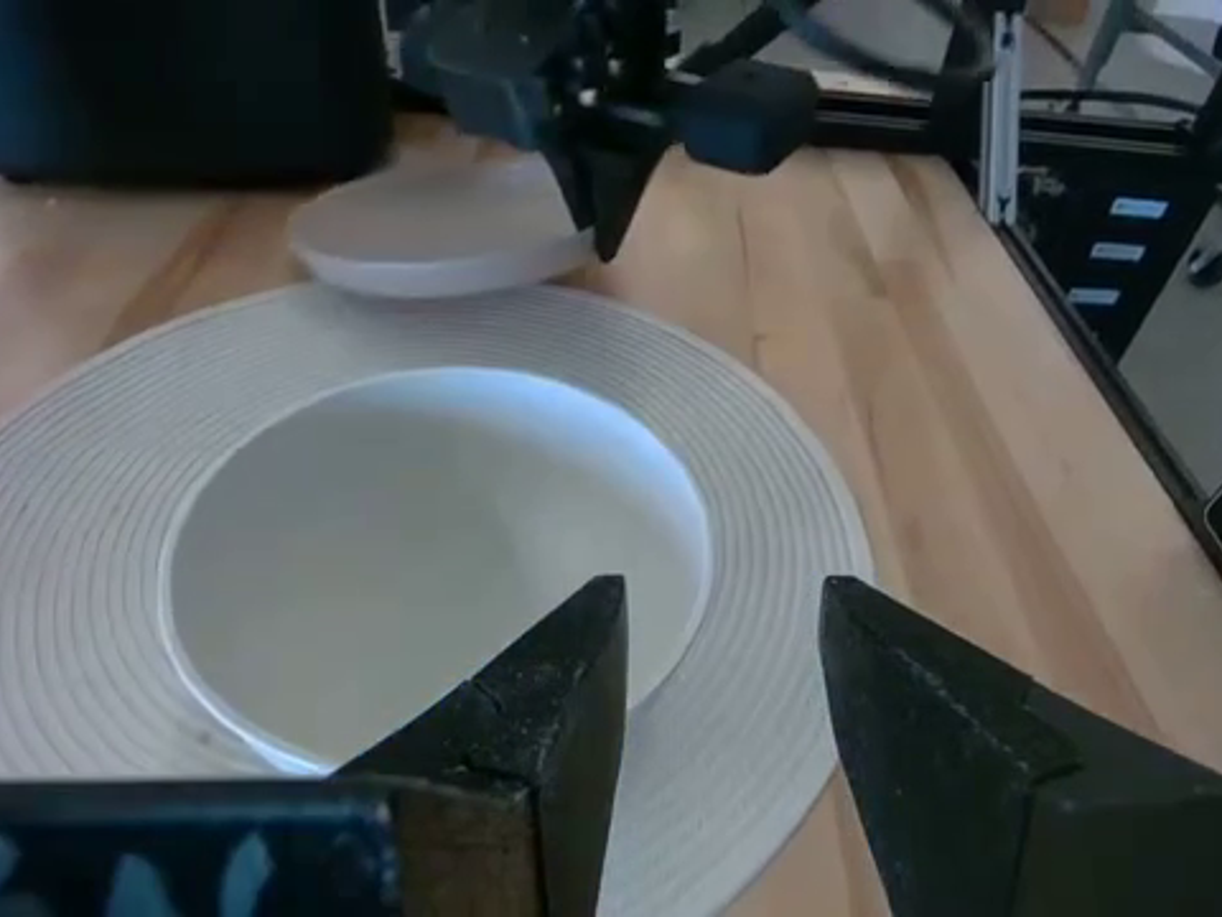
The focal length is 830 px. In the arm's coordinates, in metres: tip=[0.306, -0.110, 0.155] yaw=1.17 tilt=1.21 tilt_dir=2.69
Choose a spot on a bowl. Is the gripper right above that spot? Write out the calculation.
Bowl: pixel (441, 561)
Going straight down, the gripper lands: below the image
Offset right in the image ≈ -0.067 m
Offset up in the image ≈ 0.128 m
Image right, in the arm's axes = (cos(yaw), sin(yaw)) = (cos(1.17), sin(1.17)) = (0.390, 0.921)
Image up, in the arm's axes = (-sin(yaw), cos(yaw)) = (-0.921, 0.390)
Move = offset right × image right + offset up × image up = -0.067 × (0.390, 0.921) + 0.128 × (-0.921, 0.390) = (-0.144, -0.012) m
Target = tip + move = (0.306, -0.110) + (-0.144, -0.012) = (0.162, -0.122) m
Distance to move = √((-0.144)² + (-0.012)²) = 0.144 m
Lined up (within 0.02 m)? 0.144 ≥ 0.02, so no
